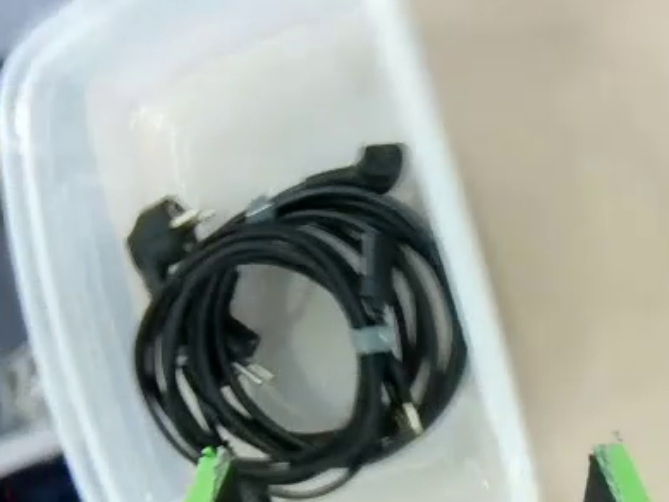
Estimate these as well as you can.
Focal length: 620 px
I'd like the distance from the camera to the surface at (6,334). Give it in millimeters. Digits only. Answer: 1603
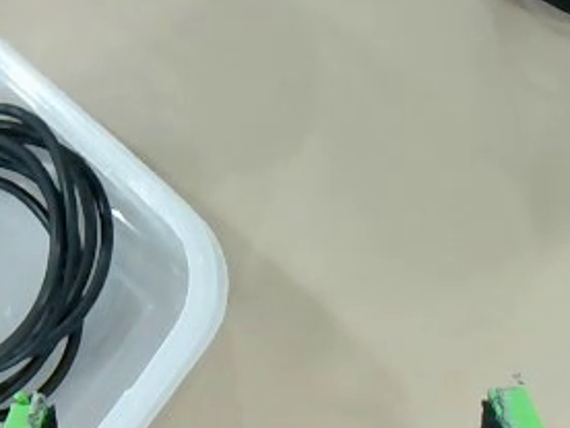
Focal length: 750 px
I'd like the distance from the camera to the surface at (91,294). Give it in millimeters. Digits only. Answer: 341
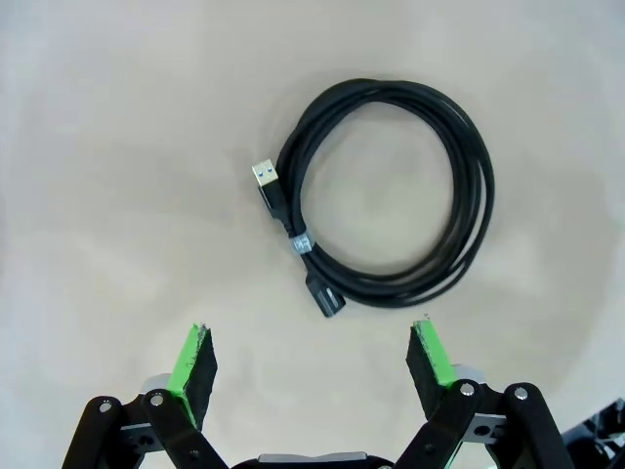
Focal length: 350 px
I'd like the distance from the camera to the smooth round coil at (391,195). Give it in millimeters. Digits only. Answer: 231
